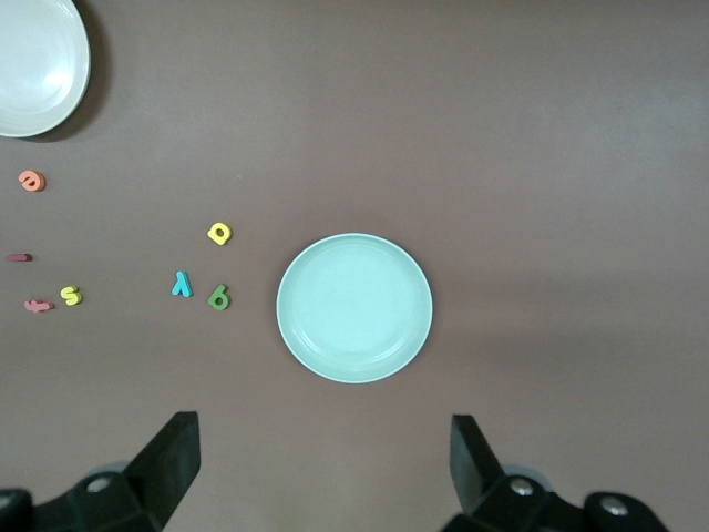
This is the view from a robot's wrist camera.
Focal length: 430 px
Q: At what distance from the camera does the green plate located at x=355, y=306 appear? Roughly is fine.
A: Around 57 cm
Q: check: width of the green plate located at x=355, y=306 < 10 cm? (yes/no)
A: No
